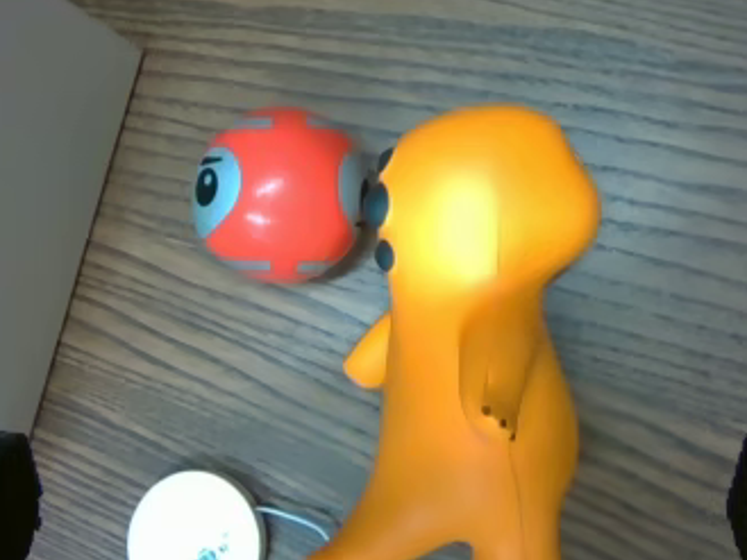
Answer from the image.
(1) The painted eye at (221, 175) gets reached by a sideways scan starting at the image centre if the scan goes which way, left or right?
Solution: left
(2) I want to add a text label beside the painted eye on its side facing the gripper. Should it go to the left or right of the painted eye?
Solution: right
